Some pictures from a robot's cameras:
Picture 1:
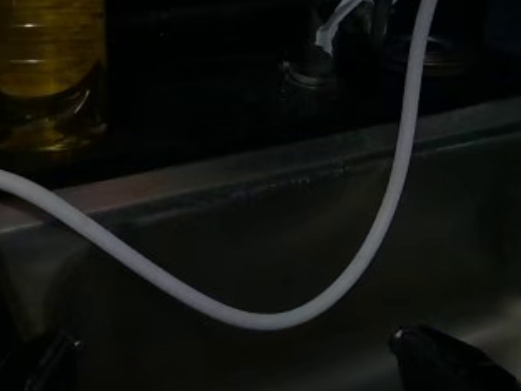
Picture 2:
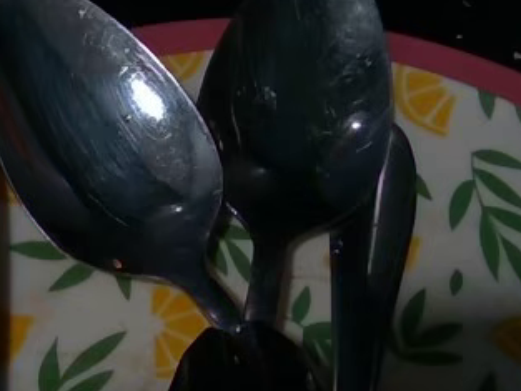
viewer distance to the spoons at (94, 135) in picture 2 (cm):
12
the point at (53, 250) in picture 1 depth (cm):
36
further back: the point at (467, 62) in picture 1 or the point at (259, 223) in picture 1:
point at (467, 62) in picture 1
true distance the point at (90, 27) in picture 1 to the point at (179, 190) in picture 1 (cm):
11
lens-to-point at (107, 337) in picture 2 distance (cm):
12
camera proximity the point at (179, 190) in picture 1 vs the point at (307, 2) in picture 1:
point at (179, 190) in picture 1
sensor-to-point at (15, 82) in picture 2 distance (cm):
12
